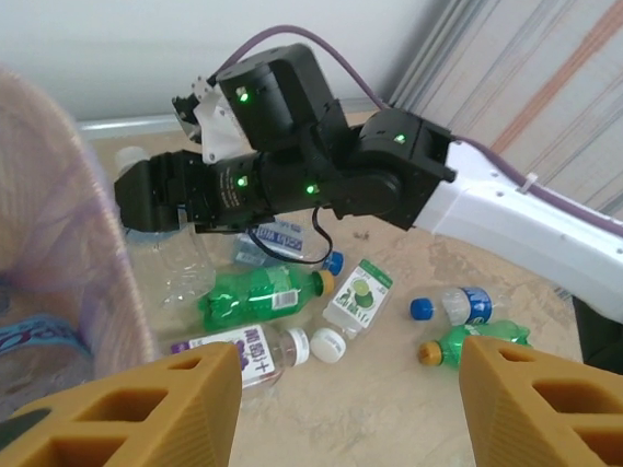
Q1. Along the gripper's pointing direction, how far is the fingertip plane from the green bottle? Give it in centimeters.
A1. 30.2

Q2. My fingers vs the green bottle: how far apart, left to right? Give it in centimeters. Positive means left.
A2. +9.3

